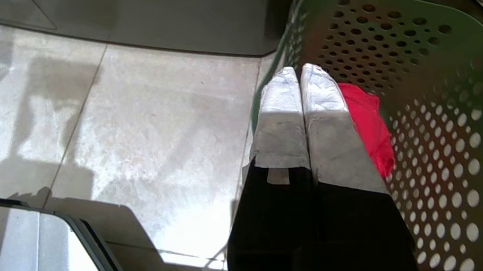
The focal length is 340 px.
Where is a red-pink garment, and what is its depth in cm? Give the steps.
Location: (368, 125)
Opposite edges: (355, 85), (391, 171)
Size in the image = √((391 - 355)² + (171 - 85)²) = 93 px
Actual size ≈ 18.7 cm
Depth = focal length × actual size / size in the image = 340 × 18.7 / 93 = 68.4 cm
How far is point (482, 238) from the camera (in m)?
0.396
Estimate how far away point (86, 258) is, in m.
0.374
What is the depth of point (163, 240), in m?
0.623
